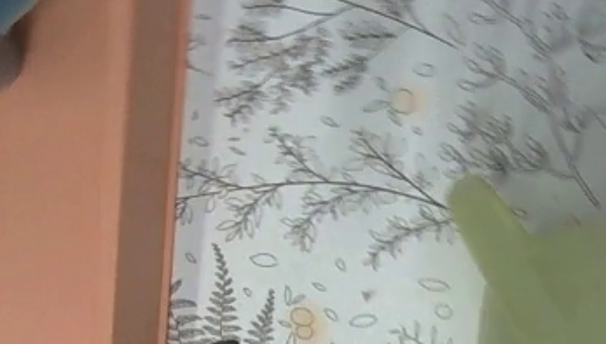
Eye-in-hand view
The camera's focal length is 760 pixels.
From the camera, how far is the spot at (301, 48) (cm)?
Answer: 28.3
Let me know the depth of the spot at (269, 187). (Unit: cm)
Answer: 29.5
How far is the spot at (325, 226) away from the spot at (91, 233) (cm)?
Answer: 8.7
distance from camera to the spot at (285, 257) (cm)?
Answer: 29.8
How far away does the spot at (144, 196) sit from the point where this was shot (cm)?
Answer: 28.6
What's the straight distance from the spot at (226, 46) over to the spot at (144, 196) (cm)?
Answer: 6.2
